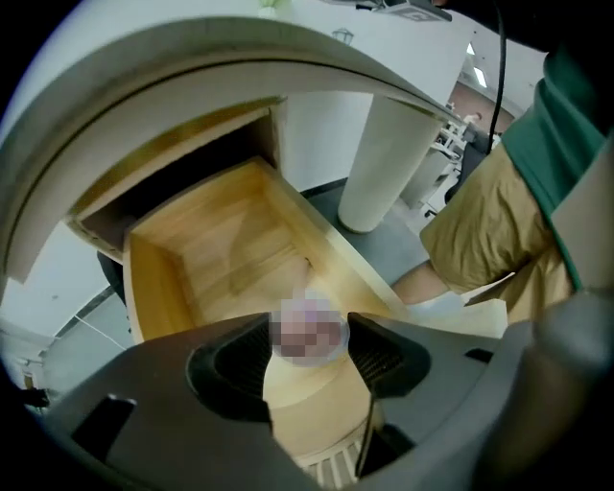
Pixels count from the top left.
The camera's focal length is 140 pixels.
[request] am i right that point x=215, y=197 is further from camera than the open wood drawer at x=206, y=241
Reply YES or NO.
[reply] NO
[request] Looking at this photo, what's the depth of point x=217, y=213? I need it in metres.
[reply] 0.200
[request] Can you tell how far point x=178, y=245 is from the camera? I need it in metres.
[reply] 0.188
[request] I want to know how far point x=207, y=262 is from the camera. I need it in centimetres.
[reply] 20.2
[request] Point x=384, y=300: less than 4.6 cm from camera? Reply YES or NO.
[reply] NO
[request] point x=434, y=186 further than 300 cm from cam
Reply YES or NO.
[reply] NO
